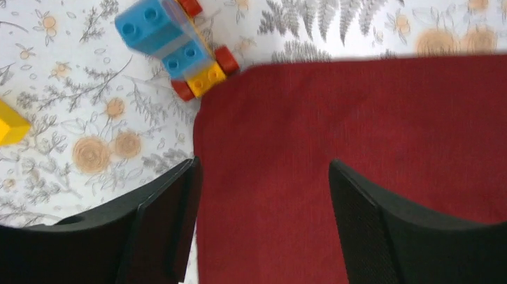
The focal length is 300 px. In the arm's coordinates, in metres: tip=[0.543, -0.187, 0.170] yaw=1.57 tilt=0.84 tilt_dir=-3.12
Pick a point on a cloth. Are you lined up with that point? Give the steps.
Cloth: at (442, 125)
Where the gripper would land if lowered vertically: (268, 138)
Error right in the picture ~ 0.167 m
Error up in the picture ~ 0.014 m
Picture right, in the arm's axes = (cos(yaw), sin(yaw)) = (cos(1.57), sin(1.57)) = (0.001, 1.000)
Picture up, in the arm's axes = (-sin(yaw), cos(yaw)) = (-1.000, 0.001)
Move = error right * picture right + error up * picture up = 0.167 * (0.001, 1.000) + 0.014 * (-1.000, 0.001) = (-0.014, 0.167) m
Goal = tip + move = (0.543, -0.187) + (-0.014, 0.167) = (0.529, -0.020) m
Distance to move = sqrt((-0.014)**2 + 0.167**2) = 0.168 m
Lined up (within 0.02 m)? 0.168 >= 0.02, so no
